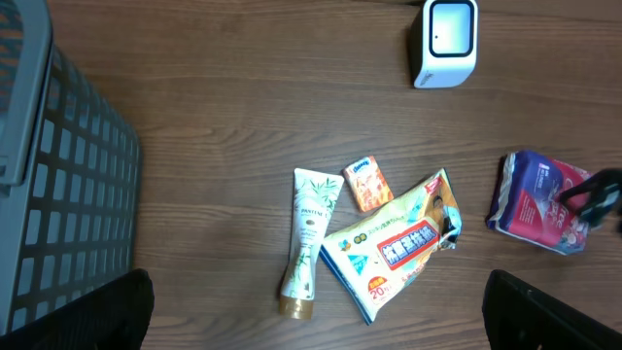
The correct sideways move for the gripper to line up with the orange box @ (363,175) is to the right.
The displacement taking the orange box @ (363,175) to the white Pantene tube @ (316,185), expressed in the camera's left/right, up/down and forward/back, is 0.073 meters to the left, 0.015 meters down and 0.003 meters back.
